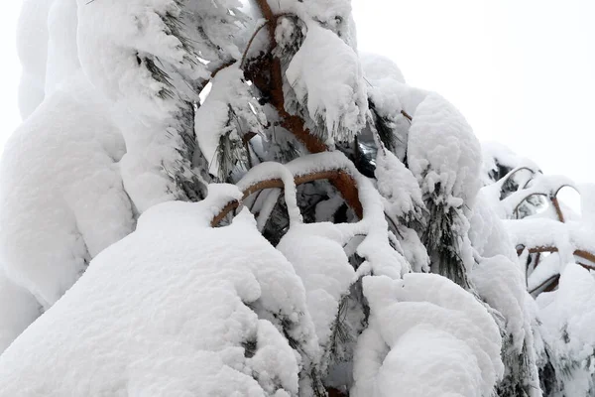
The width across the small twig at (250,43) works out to 0.01 meters.
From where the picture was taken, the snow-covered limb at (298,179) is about 2.40 meters away.
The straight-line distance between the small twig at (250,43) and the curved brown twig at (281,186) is 0.41 meters.
